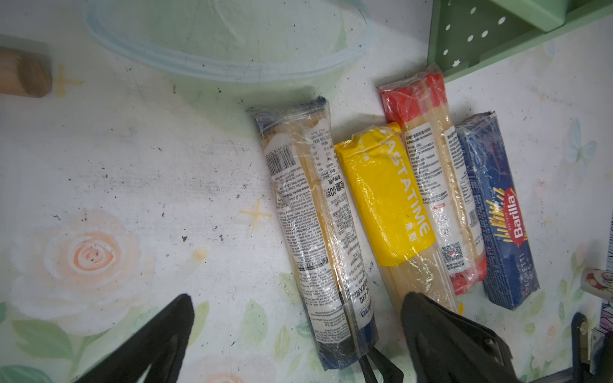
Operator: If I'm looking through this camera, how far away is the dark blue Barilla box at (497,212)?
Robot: The range from the camera to the dark blue Barilla box at (497,212) is 289 mm.
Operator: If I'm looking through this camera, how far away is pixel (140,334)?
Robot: The range from the camera to pixel (140,334) is 70 mm.
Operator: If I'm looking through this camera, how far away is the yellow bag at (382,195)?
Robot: The range from the camera to the yellow bag at (382,195) is 238 mm.
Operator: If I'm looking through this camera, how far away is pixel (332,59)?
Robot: The range from the camera to pixel (332,59) is 245 mm.
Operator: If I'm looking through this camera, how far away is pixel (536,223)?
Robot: The range from the camera to pixel (536,223) is 387 mm.
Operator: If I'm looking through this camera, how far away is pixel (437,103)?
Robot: The range from the camera to pixel (437,103) is 253 mm.
